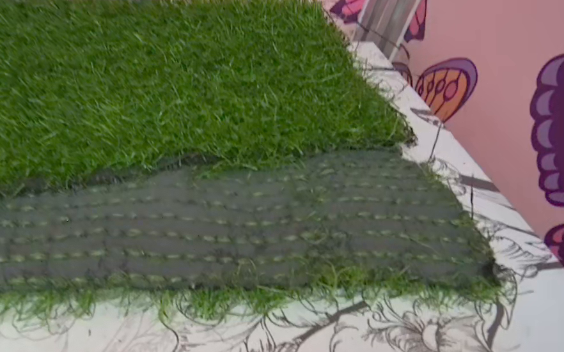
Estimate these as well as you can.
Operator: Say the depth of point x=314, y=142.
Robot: about 28.9 cm
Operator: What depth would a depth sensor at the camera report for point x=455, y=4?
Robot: about 44.3 cm
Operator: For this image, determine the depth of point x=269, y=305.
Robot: about 21.8 cm
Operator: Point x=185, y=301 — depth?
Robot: about 20.5 cm
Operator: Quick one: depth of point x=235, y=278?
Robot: about 21.1 cm
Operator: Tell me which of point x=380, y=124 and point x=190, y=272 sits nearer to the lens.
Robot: point x=190, y=272
